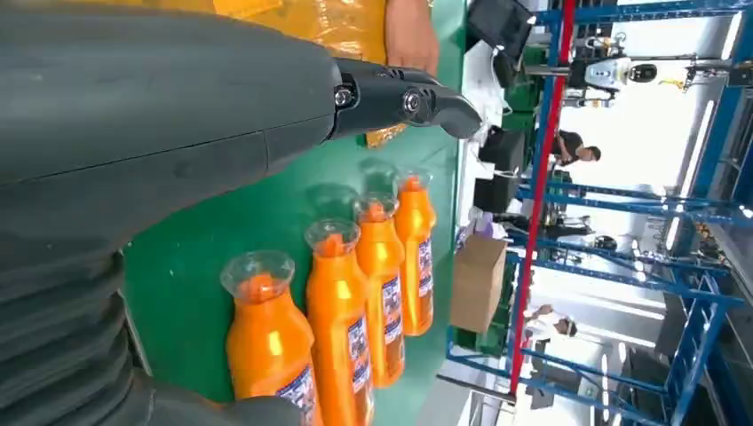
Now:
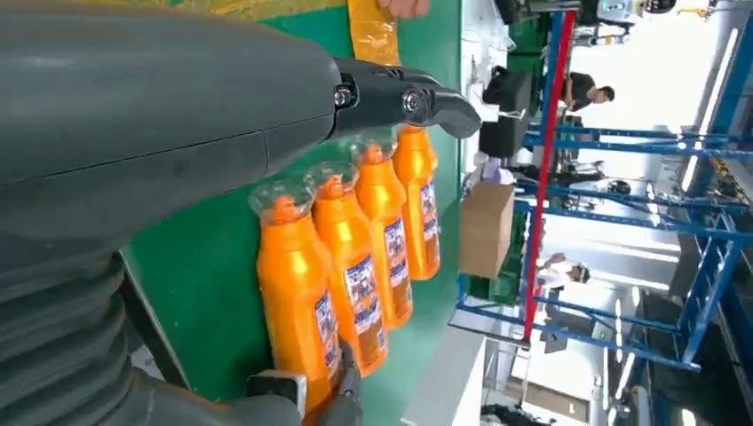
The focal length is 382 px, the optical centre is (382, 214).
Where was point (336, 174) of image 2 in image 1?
[339, 232]
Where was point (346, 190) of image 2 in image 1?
[347, 249]
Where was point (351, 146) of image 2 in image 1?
[354, 204]
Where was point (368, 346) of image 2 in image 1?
[361, 406]
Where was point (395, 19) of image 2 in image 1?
hidden
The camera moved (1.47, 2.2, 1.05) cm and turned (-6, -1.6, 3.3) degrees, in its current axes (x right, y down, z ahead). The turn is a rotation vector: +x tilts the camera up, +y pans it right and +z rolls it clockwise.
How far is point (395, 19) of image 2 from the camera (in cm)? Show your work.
In image 1: hidden, so can't triangulate
Depth by eye ≈ 52.7 cm
